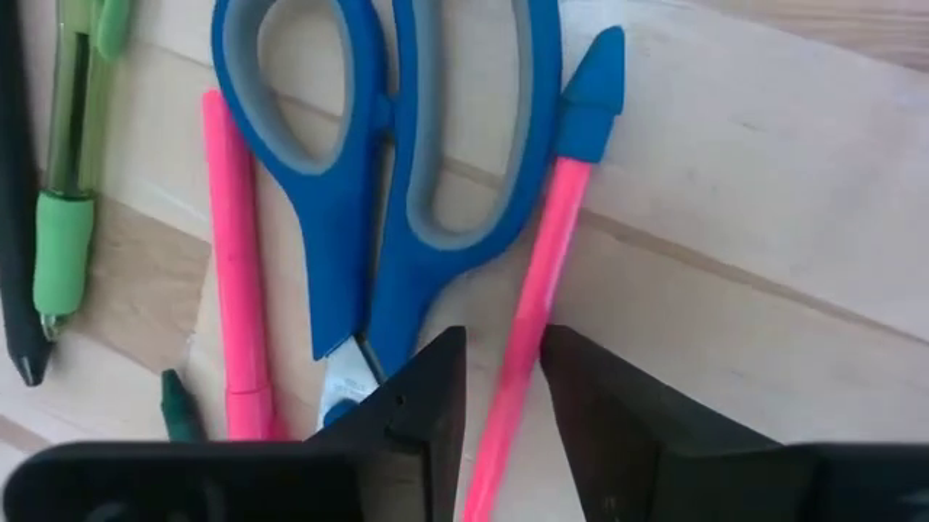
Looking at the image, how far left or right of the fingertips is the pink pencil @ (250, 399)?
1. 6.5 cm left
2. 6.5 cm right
1. 6.5 cm left
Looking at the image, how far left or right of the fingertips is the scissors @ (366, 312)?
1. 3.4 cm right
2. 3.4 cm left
2. 3.4 cm left
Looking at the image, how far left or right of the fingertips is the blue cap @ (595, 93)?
1.4 cm right
